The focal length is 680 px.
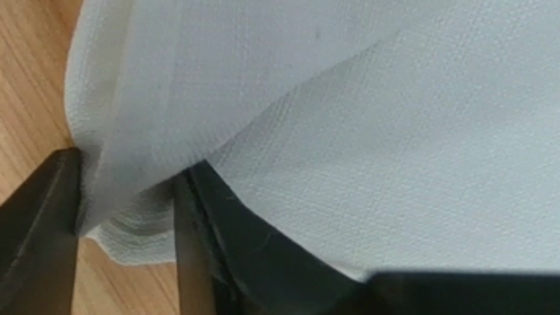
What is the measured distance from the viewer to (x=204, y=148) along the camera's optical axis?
0.487 feet

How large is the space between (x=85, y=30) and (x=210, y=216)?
0.169 feet

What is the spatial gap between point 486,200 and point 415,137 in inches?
1.08

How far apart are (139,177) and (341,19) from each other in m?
0.053

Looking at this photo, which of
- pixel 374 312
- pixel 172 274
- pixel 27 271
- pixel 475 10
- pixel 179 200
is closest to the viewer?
pixel 374 312

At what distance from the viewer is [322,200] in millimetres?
166

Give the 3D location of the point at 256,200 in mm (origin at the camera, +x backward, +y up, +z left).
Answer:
(-161, -10, 6)

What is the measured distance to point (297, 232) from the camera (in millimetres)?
168

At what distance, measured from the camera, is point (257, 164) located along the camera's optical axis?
0.515ft

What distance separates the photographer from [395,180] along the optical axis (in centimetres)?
16.8

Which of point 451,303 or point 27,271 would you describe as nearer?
point 451,303

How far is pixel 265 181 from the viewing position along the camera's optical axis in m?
0.160

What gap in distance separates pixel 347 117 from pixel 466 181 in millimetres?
36

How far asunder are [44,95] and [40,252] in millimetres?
58

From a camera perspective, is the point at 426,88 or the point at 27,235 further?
the point at 426,88

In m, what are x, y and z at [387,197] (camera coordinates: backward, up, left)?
(-0.170, -0.009, -0.024)

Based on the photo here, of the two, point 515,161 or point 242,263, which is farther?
point 515,161

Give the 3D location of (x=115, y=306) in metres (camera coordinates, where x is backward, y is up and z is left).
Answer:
(-0.171, -0.038, 0.041)

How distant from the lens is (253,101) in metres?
0.147

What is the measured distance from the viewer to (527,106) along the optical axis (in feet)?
0.540

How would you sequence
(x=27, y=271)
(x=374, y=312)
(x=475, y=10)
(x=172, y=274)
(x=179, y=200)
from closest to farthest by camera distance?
(x=374, y=312) < (x=27, y=271) < (x=179, y=200) < (x=475, y=10) < (x=172, y=274)

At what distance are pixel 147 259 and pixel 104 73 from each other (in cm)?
5.0

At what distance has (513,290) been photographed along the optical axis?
0.125 ft
